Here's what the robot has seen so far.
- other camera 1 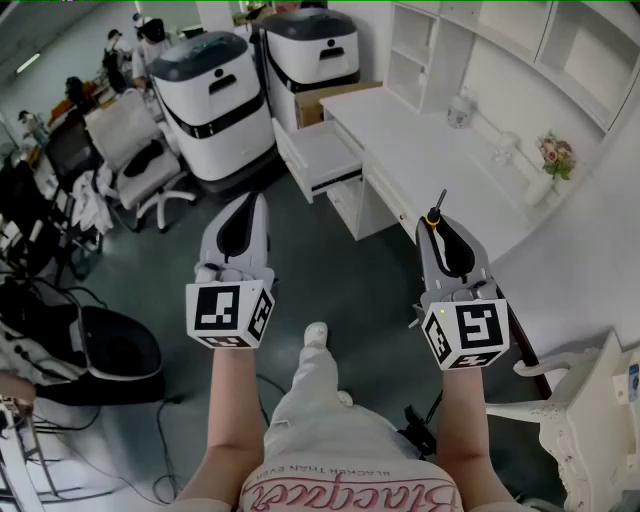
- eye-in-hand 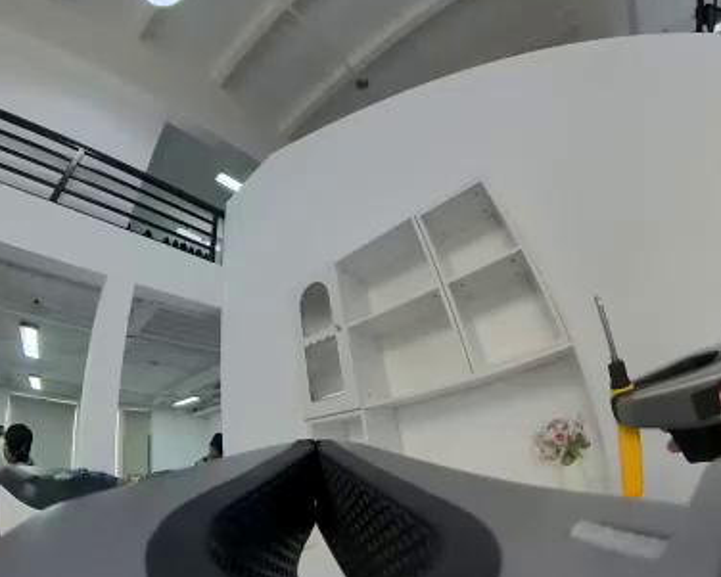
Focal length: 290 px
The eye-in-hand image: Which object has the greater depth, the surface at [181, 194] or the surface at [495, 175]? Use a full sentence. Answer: Of the surface at [181, 194] and the surface at [495, 175], the one with the larger depth is the surface at [181, 194].
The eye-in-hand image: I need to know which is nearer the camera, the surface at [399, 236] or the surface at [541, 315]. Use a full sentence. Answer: Of the surface at [541, 315] and the surface at [399, 236], the one nearer the lens is the surface at [541, 315].
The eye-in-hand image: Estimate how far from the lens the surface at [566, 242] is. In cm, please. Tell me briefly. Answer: The camera depth at the surface at [566, 242] is 95.5 centimeters.
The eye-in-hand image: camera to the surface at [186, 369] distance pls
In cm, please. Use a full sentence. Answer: As far as I can tell, the surface at [186, 369] is 382.6 centimeters from the camera.
